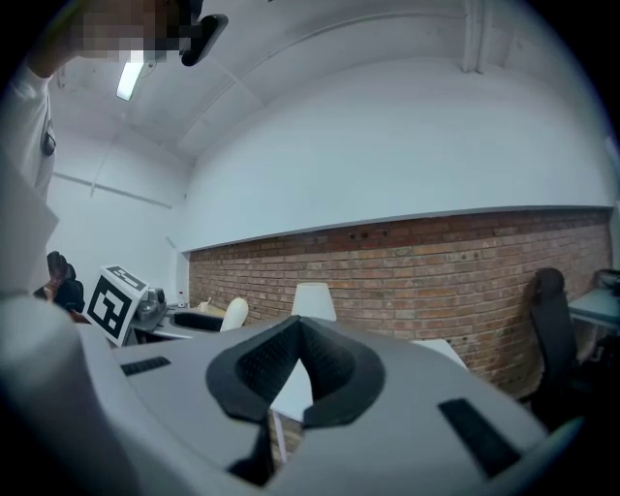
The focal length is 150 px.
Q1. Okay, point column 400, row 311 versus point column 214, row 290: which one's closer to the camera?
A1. Point column 400, row 311

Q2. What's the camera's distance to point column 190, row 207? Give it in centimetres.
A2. 170.4 cm

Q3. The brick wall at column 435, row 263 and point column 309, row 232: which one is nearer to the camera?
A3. The brick wall at column 435, row 263

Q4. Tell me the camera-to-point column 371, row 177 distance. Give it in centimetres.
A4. 71.2 cm

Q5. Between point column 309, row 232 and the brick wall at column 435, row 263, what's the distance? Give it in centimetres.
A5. 77.7 cm

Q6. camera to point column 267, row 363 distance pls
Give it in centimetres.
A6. 7.3 cm

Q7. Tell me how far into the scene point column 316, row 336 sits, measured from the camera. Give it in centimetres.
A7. 8.8 cm

